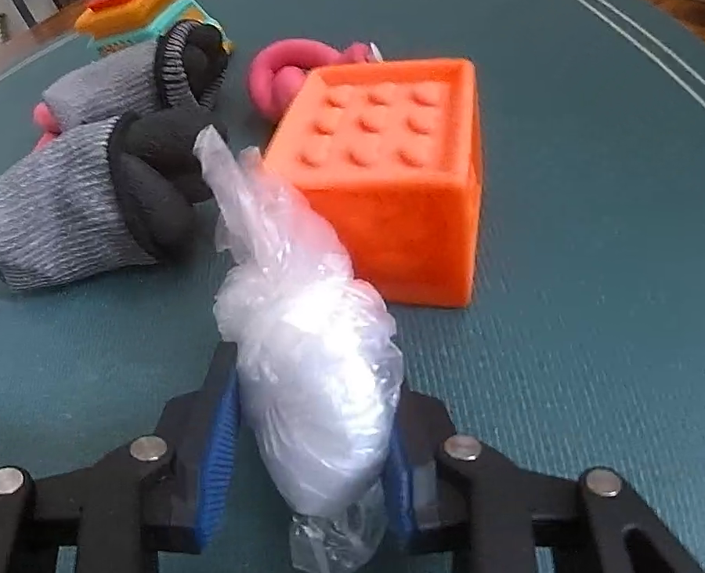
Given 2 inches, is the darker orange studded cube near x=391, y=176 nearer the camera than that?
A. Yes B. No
B
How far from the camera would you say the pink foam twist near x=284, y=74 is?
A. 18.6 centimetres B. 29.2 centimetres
A
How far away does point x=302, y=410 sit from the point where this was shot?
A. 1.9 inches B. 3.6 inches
B
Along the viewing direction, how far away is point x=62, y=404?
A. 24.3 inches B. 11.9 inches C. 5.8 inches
C
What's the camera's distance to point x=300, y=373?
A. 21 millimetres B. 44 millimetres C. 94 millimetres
C
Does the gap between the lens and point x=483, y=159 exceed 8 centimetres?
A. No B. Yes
B
